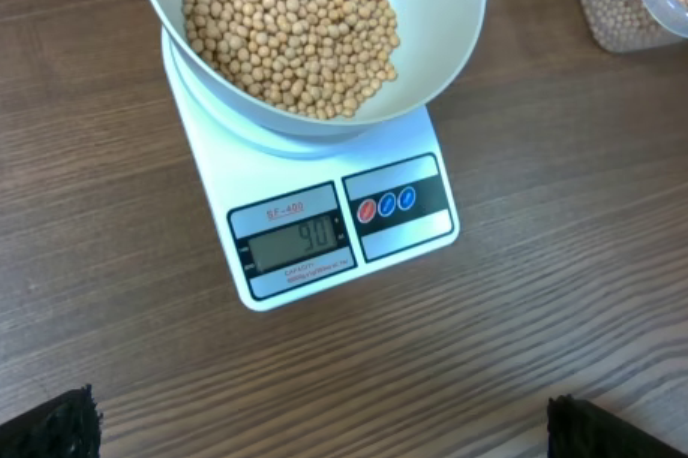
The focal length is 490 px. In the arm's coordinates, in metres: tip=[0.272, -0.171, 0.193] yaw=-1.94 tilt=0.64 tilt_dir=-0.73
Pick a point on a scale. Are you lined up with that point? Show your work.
Scale: pixel (342, 232)
Where the gripper would land if lowered straight down: (245, 348)
Offset right in the picture ≈ 0.054 m
Offset up in the picture ≈ 0.070 m
Picture right, in the arm's axes = (cos(yaw), sin(yaw)) = (cos(-1.94), sin(-1.94)) = (-0.361, -0.933)
Picture up, in the arm's axes = (-sin(yaw), cos(yaw)) = (0.933, -0.361)
Move = offset right × picture right + offset up × picture up = 0.054 × (-0.361, -0.933) + 0.070 × (0.933, -0.361) = (0.046, -0.076) m
Goal = tip + move = (0.272, -0.171) + (0.046, -0.076) = (0.318, -0.247) m
Length of the move = √(0.046² + (-0.076)²) = 0.089 m
Lined up (within 0.02 m)? 0.089 ≥ 0.02, so no
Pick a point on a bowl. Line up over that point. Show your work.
Bowl: pixel (454, 39)
Where the gripper would land if lowered straight down: (245, 348)
Offset right in the picture ≈ 0.093 m
Offset up in the picture ≈ 0.161 m
Picture right, in the arm's axes = (cos(yaw), sin(yaw)) = (cos(-1.94), sin(-1.94)) = (-0.361, -0.933)
Picture up, in the arm's axes = (-sin(yaw), cos(yaw)) = (0.933, -0.361)
Move = offset right × picture right + offset up × picture up = 0.093 × (-0.361, -0.933) + 0.161 × (0.933, -0.361) = (0.117, -0.145) m
Goal = tip + move = (0.272, -0.171) + (0.117, -0.145) = (0.389, -0.316) m
Length of the move = √(0.117² + (-0.145)²) = 0.186 m
Lined up to begin with (within 0.02 m)? 0.186 ≥ 0.02, so no
